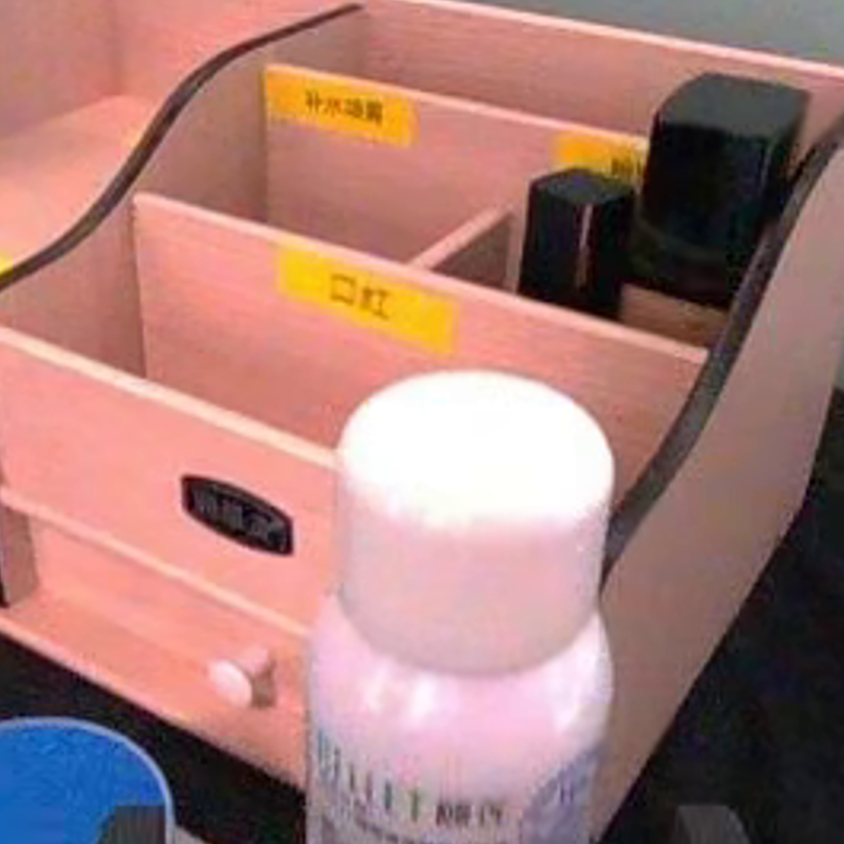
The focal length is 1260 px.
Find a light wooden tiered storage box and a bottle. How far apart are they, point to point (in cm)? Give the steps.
Light wooden tiered storage box: pixel (132, 208), depth ~ 33.0 cm
Bottle: pixel (457, 689), depth ~ 16.0 cm
Difference in the image plane ~ 11.9 cm
Depth difference = 33.0 - 16.0 = 17.0 cm
Total distance = sqrt(difference in the image plane**2 + depth difference**2) = sqrt(11.9**2 + 17.0**2) = 20.8 cm
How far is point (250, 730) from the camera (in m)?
0.304
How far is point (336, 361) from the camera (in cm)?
31.4
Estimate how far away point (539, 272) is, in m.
0.301
